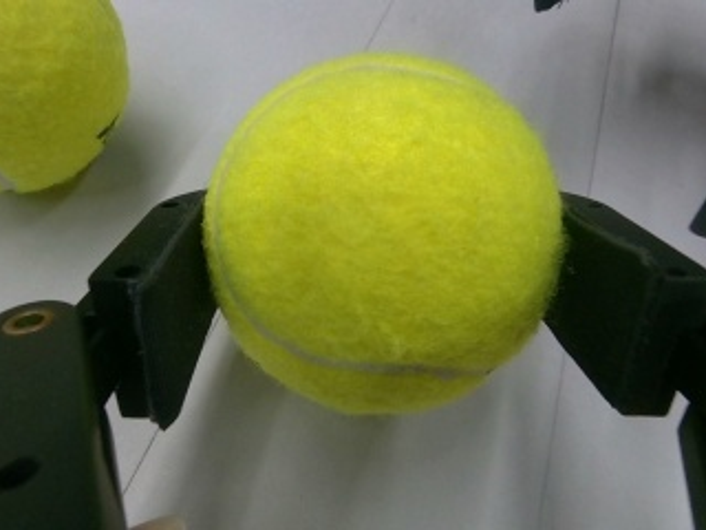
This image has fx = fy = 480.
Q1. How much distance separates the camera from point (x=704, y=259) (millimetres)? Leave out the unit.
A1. 160

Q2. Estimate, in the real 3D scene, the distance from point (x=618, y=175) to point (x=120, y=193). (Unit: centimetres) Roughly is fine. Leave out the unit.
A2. 17

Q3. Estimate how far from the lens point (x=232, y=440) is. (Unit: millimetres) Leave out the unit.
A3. 112

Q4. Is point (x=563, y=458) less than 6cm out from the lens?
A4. No.

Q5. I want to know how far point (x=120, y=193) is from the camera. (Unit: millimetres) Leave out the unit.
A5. 137

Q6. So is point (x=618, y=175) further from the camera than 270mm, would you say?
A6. No.

